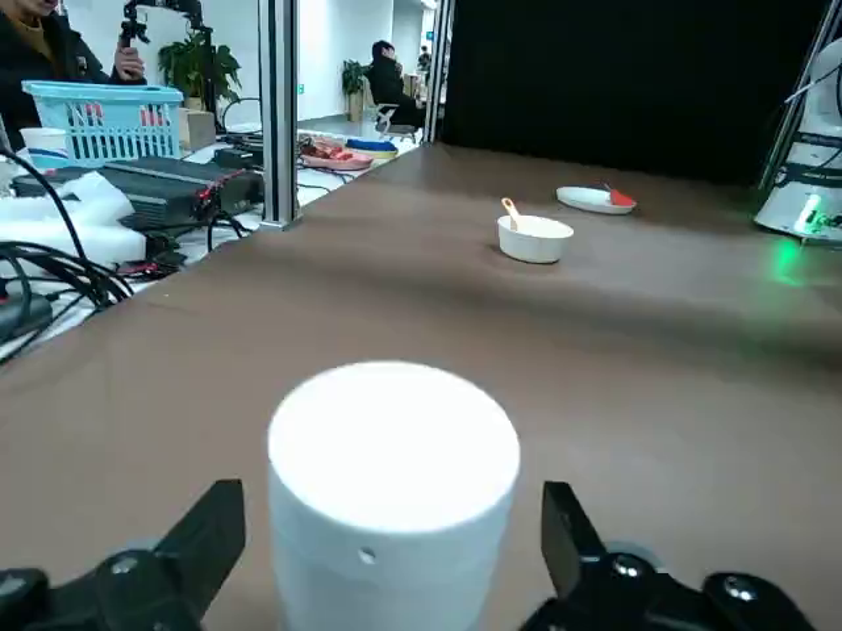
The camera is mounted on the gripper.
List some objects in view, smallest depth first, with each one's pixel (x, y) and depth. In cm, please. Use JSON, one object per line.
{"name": "white cylinder", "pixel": [391, 484], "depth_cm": 10.4}
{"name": "white bowl", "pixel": [537, 239], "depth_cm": 75.9}
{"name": "white paper cup", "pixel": [46, 147], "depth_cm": 94.7}
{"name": "light blue plastic basket", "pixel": [103, 124], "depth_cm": 103.5}
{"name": "white plate", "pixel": [583, 199], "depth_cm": 118.8}
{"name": "red strawberry", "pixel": [617, 197], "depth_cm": 120.7}

